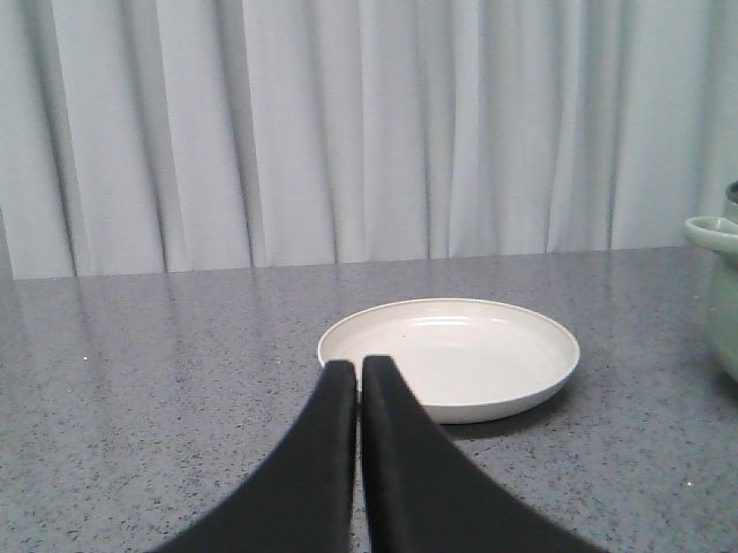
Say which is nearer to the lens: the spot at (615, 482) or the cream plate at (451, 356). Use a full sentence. From the camera's viewpoint, the closer of the spot at (615, 482) and the cream plate at (451, 356) is the spot at (615, 482).
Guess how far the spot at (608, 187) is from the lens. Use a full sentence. The distance from the camera to the spot at (608, 187) is 763mm.
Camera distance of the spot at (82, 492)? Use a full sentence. Seen from the camera, the spot at (82, 492) lies at a depth of 340mm.
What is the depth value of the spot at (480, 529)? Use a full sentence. The range from the camera to the spot at (480, 529) is 61mm.
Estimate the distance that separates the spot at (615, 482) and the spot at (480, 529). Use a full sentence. The direct distance between the spot at (615, 482) and the spot at (480, 529) works out to 301mm.
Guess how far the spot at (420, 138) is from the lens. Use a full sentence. The distance from the camera to the spot at (420, 138) is 757mm.
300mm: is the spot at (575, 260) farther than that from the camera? yep
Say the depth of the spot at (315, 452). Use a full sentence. The distance between the lens and the spot at (315, 452) is 80mm.
